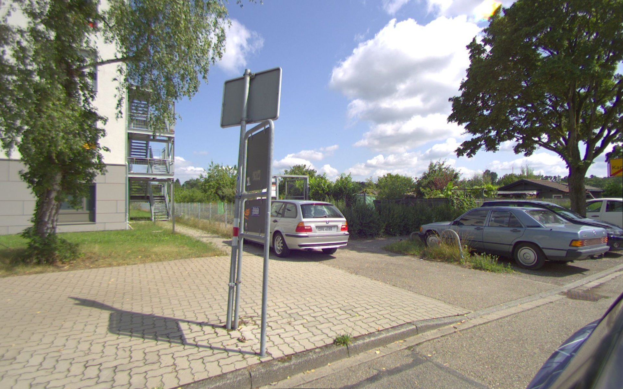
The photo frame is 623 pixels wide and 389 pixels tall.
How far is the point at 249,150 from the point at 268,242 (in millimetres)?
5276

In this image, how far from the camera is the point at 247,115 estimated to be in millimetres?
3785

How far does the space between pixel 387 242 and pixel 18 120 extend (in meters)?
9.54

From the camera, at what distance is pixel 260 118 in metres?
3.81

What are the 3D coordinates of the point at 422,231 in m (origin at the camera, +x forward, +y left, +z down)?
(10.07, -3.60, 1.24)

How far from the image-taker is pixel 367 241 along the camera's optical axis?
11.1 metres

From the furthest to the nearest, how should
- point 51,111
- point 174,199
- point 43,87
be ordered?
point 174,199 → point 51,111 → point 43,87

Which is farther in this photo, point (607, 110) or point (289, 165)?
point (289, 165)

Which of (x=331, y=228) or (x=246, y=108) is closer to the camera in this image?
(x=246, y=108)

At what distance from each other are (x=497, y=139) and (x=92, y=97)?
47.9 feet

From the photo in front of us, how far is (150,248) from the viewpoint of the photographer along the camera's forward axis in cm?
895

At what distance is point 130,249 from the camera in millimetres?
8680

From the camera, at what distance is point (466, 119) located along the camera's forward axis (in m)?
12.9

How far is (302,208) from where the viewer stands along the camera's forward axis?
30.7 feet

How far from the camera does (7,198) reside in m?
13.4

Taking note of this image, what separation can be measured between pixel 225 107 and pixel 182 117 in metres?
3.52

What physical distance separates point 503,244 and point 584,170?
21.6 feet

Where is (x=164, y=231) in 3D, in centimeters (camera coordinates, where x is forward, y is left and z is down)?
(1347, 597, 165)

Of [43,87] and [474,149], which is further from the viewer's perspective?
[474,149]

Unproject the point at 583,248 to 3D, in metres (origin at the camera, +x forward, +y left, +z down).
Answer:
(6.55, -5.63, 1.14)

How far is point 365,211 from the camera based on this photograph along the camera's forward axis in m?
12.2

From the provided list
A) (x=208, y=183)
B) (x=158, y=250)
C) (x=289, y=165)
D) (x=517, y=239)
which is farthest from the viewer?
(x=208, y=183)

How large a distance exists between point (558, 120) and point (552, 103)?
86 cm
